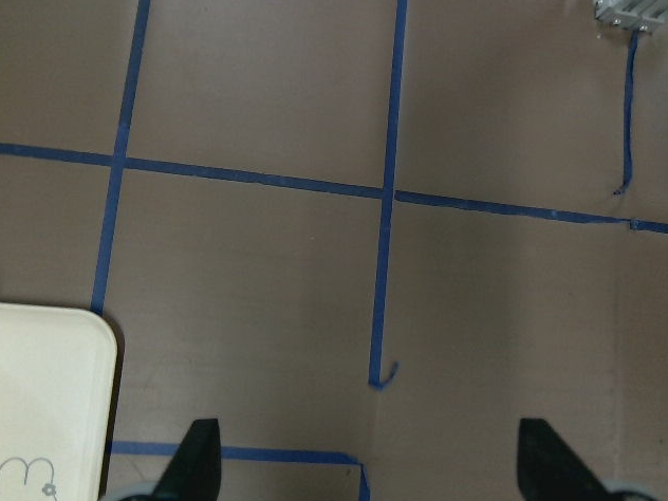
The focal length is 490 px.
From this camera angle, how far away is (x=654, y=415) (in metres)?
0.471

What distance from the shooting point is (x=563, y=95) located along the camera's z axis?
496 millimetres

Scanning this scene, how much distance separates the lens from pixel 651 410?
1.545 ft

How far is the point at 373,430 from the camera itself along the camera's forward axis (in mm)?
430

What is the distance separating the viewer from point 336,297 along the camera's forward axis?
43.9cm

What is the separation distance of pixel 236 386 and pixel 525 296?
0.916ft

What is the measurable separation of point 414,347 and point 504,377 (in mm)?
90

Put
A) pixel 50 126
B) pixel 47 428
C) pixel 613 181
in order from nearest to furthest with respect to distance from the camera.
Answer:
pixel 47 428, pixel 50 126, pixel 613 181

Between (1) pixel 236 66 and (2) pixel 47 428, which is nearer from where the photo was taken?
(2) pixel 47 428

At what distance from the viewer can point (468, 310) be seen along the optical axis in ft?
1.494

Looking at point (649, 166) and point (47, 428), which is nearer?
point (47, 428)

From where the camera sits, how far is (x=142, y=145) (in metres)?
0.430

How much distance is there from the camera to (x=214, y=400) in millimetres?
415

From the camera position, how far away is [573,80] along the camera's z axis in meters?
0.499

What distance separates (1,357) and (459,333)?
1.271 feet

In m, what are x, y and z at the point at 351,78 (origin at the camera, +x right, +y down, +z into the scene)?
(0.017, -0.163, 0.465)

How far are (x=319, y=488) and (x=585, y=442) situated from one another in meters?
0.252

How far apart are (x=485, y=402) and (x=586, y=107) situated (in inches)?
12.29

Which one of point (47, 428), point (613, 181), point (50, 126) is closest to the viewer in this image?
point (47, 428)

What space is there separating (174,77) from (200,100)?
0.031m

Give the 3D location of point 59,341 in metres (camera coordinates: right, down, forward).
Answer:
(-0.224, 0.075, 0.400)

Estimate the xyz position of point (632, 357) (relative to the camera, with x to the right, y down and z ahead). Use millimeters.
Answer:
(290, 104, 474)

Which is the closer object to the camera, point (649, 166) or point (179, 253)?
point (179, 253)
